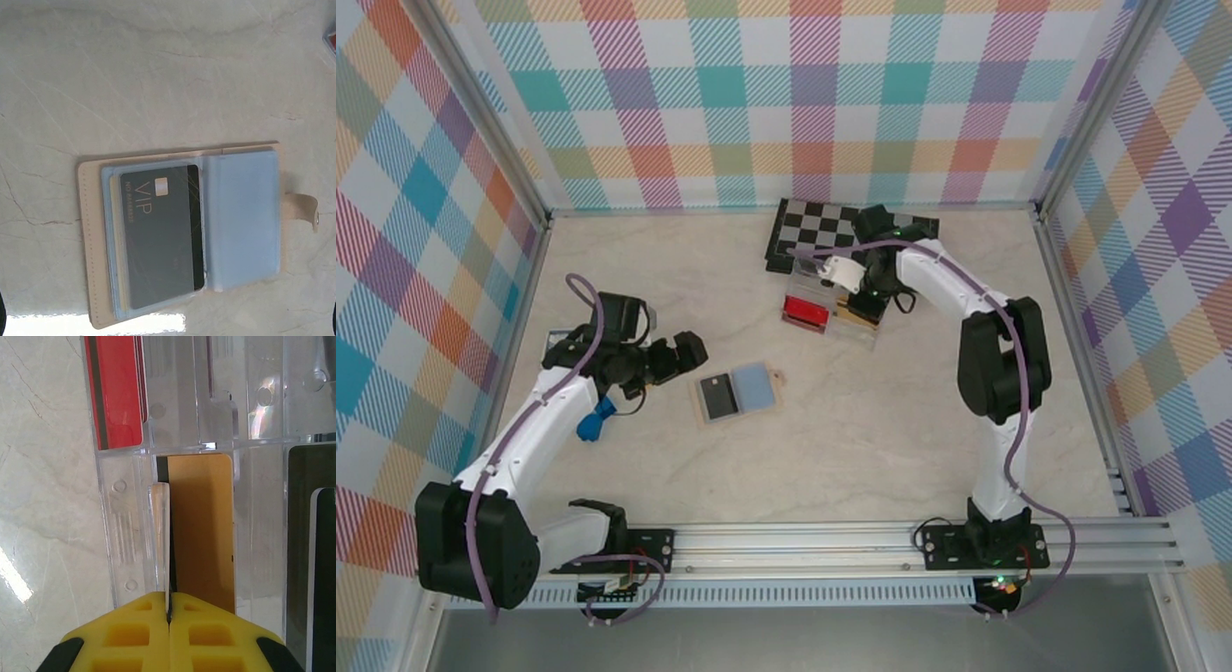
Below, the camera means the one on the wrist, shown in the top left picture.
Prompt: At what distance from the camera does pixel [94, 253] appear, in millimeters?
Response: About 200 mm from the camera.

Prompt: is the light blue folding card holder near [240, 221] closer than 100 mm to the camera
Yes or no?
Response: no

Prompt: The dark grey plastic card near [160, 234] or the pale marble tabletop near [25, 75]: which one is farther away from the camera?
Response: The dark grey plastic card sits farther back.

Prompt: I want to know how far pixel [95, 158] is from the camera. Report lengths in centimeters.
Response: About 20.0 cm.

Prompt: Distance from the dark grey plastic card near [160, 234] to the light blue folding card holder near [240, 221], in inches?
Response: About 2.4 in, straight-line.

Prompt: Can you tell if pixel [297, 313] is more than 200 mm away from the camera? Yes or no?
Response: yes

